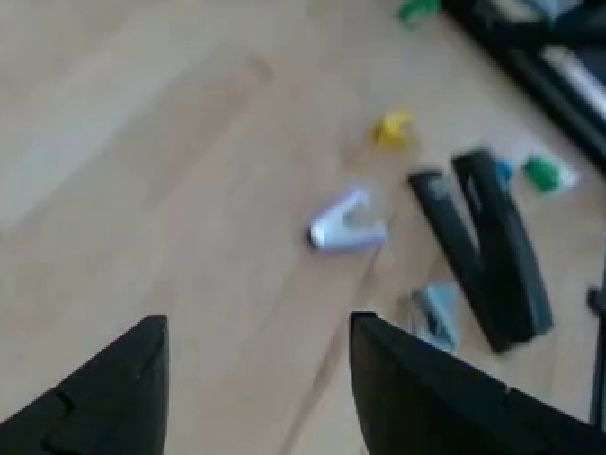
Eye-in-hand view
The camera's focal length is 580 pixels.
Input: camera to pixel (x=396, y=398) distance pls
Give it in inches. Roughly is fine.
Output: Maybe 3 inches.
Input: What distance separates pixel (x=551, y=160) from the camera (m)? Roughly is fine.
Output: Close to 0.67 meters.
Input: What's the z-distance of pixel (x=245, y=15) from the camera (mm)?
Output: Somewhere near 462 millimeters.
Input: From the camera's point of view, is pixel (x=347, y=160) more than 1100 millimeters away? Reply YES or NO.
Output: NO.
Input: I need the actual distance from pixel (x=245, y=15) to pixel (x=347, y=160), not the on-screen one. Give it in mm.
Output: My estimate is 141 millimeters.
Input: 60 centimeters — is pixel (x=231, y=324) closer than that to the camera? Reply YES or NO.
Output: YES.
